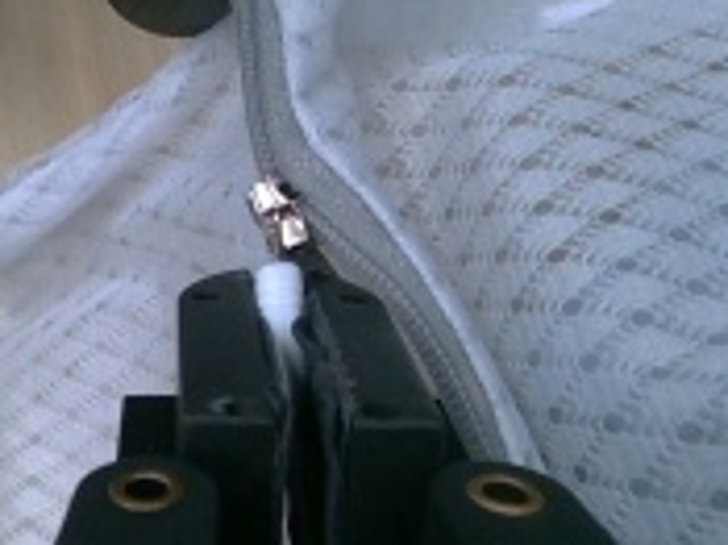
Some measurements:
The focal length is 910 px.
Of the pair the surface at (251, 280) and the surface at (721, 264), the one farther out is the surface at (721, 264).
From the lens, the surface at (368, 368) is about 7.9 cm away.
The z-distance from the camera to the surface at (114, 384) is 14.3 cm.
The vector from the surface at (251, 280) to the surface at (114, 384) has a length of 5.8 cm.
In camera coordinates, the surface at (347, 201) has a depth of 9.6 cm.
The distance from the camera to the surface at (156, 18) is 13.4 cm.
From where the picture was taken, the surface at (135, 52) is about 18.9 cm away.
